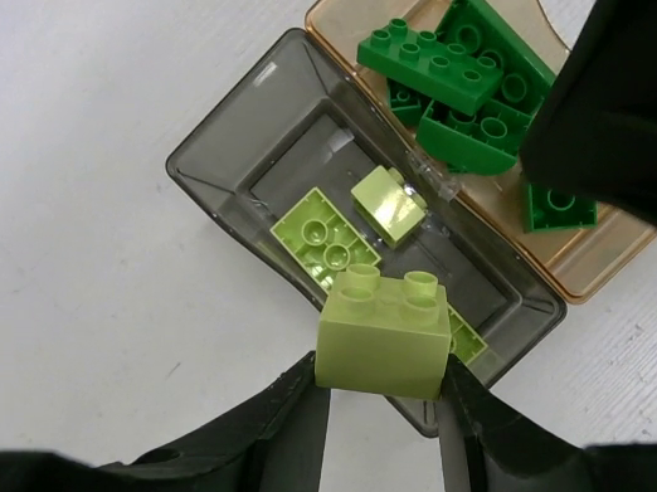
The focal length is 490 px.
the pale yellow-green lego at pixel 394,213 breadth (centimetres): 2.2
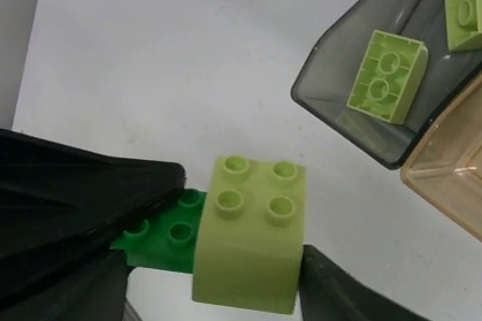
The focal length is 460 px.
the green lego at pixel 252,226 breadth (centimetres): 3.1
